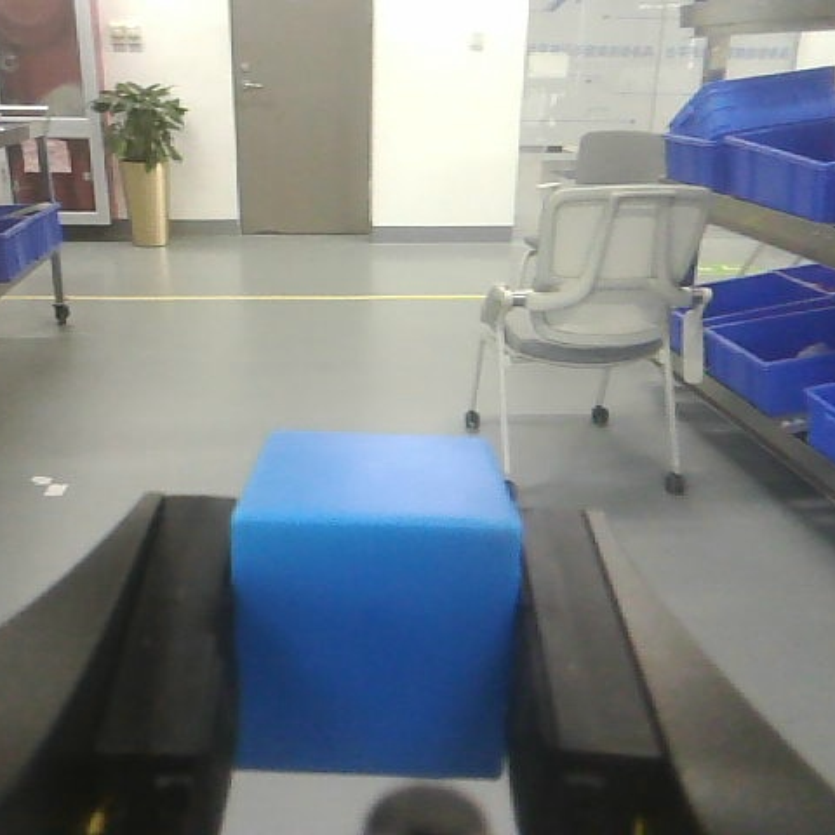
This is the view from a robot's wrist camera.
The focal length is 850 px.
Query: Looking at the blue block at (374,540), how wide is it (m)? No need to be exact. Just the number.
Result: 0.03
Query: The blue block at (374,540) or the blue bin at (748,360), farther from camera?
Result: blue bin
